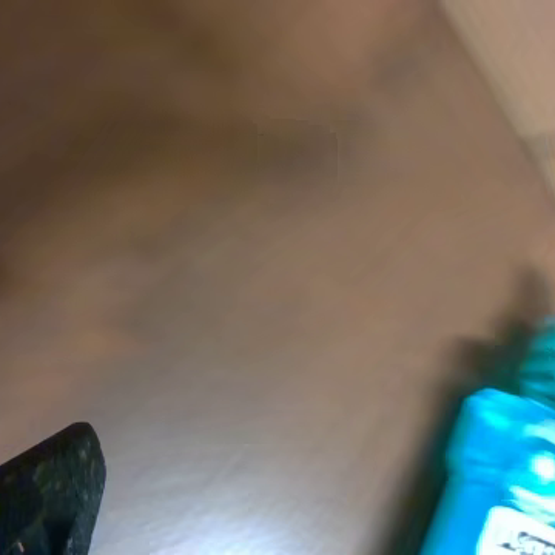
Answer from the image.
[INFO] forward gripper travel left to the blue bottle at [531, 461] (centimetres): 6.5
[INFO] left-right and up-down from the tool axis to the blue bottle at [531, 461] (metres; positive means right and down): [0.068, 0.065]
